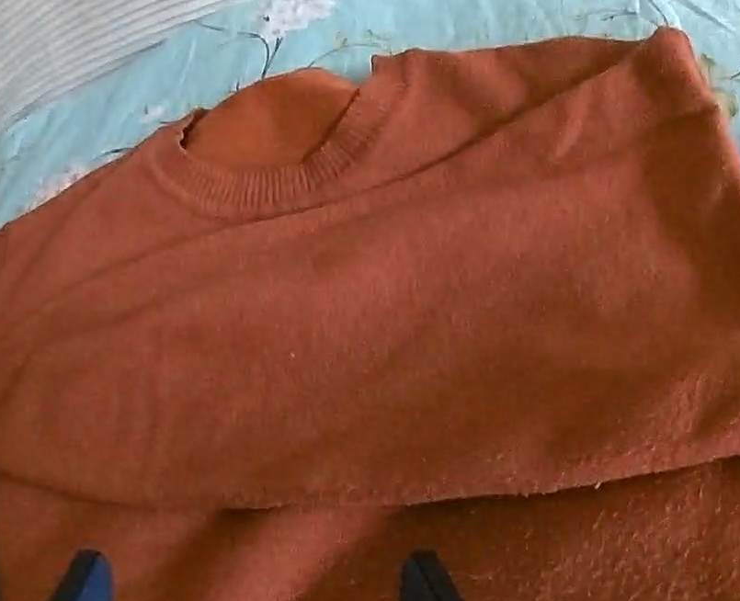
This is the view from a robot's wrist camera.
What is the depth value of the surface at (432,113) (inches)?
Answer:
11.0 in.
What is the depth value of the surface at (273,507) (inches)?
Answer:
7.0 in.
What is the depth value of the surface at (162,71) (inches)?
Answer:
16.9 in.
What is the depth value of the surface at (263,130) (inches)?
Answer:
12.0 in.
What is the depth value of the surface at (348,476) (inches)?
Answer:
6.9 in.
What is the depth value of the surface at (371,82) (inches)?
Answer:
11.7 in.
